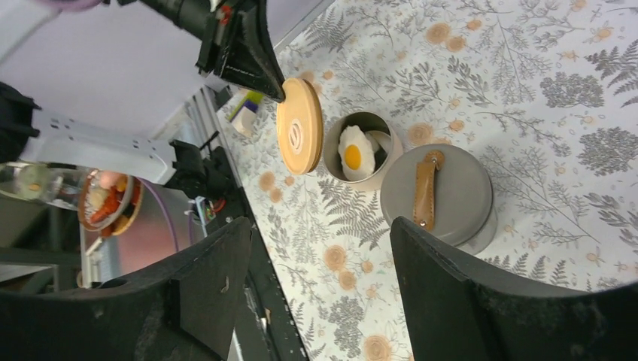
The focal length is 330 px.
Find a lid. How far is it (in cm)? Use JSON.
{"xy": [461, 178], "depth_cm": 30.4}
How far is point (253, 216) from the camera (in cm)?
64.1
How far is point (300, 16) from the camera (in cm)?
72.5
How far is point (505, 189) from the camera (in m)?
0.430
